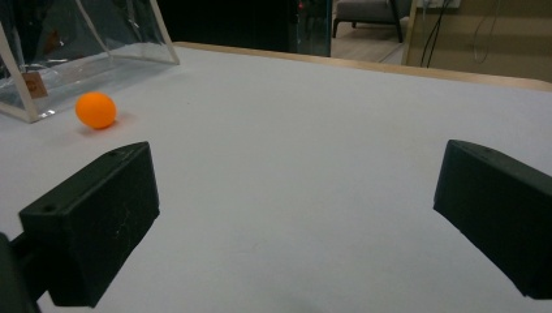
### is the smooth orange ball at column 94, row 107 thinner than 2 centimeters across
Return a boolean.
false

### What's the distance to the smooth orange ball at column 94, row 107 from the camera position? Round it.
Roughly 31 centimeters.

